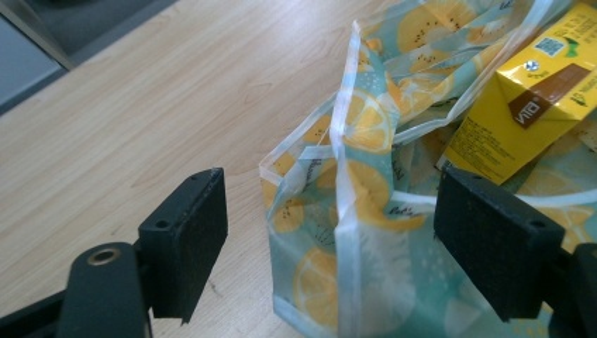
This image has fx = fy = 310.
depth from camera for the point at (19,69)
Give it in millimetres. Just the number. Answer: 1054
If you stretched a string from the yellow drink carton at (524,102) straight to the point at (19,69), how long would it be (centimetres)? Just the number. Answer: 144.6
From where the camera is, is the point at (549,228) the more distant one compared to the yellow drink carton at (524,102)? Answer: no
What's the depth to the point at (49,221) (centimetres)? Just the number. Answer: 26.3
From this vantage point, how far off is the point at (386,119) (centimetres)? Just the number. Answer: 16.1
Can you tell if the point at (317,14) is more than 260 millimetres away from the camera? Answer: yes
